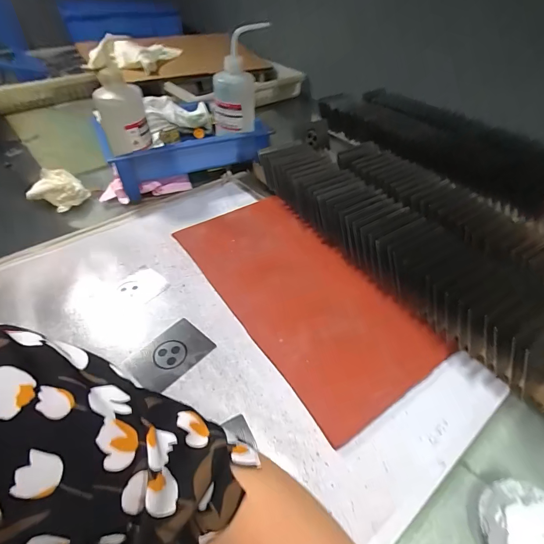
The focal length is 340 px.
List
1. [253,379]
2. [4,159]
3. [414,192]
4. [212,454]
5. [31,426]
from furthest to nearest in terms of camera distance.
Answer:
[4,159] > [414,192] > [253,379] > [212,454] > [31,426]

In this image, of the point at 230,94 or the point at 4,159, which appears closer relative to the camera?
the point at 230,94

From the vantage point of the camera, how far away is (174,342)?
1.319 ft

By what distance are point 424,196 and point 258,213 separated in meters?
0.26

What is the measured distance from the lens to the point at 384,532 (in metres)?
0.28

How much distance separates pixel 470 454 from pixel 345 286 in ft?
0.76

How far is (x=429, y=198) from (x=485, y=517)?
1.223 ft

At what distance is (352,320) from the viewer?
1.420 ft

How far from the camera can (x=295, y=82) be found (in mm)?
1046

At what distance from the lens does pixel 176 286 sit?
474mm

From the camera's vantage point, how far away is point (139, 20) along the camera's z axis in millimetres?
1185

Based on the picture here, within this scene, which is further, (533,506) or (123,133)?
(123,133)

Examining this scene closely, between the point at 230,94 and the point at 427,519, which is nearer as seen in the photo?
the point at 427,519

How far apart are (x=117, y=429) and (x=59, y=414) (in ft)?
0.10

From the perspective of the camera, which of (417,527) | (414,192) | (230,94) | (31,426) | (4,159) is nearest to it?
(31,426)

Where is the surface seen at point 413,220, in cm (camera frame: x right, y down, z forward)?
(18.1, -6.7, 43.8)

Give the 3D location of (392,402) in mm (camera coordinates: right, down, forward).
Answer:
(127, 137, 357)

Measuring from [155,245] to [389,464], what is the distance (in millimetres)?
431

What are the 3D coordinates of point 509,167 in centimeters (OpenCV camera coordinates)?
(42.8, -18.9, 61.5)

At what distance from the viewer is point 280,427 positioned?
336 mm

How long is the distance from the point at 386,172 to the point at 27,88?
3.562 feet

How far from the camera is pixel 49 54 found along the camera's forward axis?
130.7cm

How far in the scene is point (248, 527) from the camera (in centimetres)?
19.4
